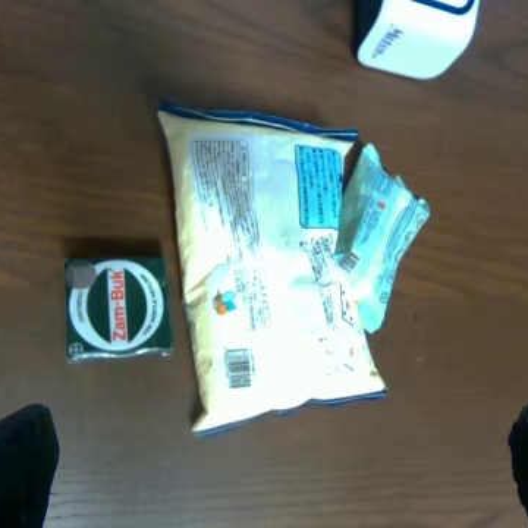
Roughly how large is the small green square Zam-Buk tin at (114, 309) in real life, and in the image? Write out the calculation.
Physical span ≈ 6.0 cm
Endpoints: (67, 310), (170, 308)
Apparent span = √((170 − 67)² + (310 − 308)²) = 103 px
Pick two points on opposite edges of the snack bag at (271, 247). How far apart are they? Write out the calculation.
Physical span ≈ 19.5 cm
Endpoints: (256, 113), (289, 408)
Apparent span = √((289 − 256)² + (408 − 113)²) = 297 px
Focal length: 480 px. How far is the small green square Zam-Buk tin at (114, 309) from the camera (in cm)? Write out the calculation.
Depth = focal length × physical span / apparent span = 480 × 6.0 / 103 = 28.0 cm
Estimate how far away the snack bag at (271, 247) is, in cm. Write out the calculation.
Depth = focal length × physical span / apparent span = 480 × 19.5 / 297 = 31.5 cm
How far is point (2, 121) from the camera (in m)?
0.310
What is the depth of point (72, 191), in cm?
31.8
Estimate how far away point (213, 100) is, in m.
0.364
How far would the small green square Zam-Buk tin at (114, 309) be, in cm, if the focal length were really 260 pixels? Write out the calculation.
Depth = focal length × physical span / apparent span = 260 × 6.0 / 103 = 15.1 cm
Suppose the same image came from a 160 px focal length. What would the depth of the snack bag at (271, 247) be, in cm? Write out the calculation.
Depth = focal length × physical span / apparent span = 160 × 19.5 / 297 = 10.5 cm
